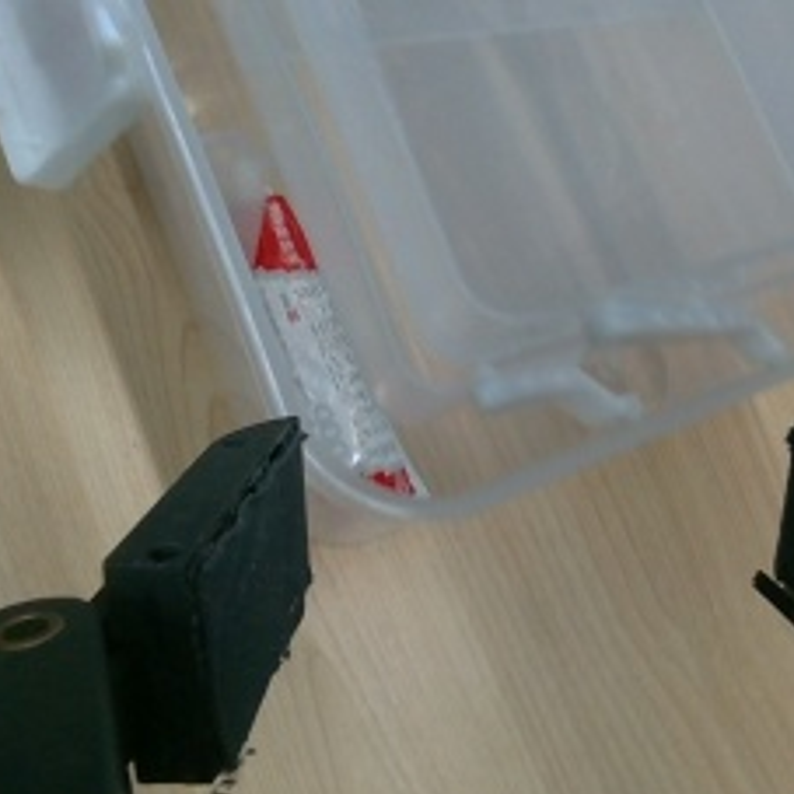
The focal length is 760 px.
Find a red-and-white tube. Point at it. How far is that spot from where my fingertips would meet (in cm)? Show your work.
Where the fingertips would meet: pixel (538, 463), depth ≈ 11.2 cm
Red-and-white tube: pixel (320, 362), depth ≈ 26.7 cm
Ahead = object depth - fingertip depth = 26.7 - 11.2 = 15.5 cm
Right of the fingertips ≈ -6.4 cm
Down from the fingertips ≈ -2.7 cm
Straight-line distance = √(ahead² + right² + down²) = √(15.5² + (-6.4)² + (-2.7)²) = 17.0 cm
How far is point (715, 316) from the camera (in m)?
0.345
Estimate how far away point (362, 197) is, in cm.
30.1
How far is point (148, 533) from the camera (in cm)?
7.2
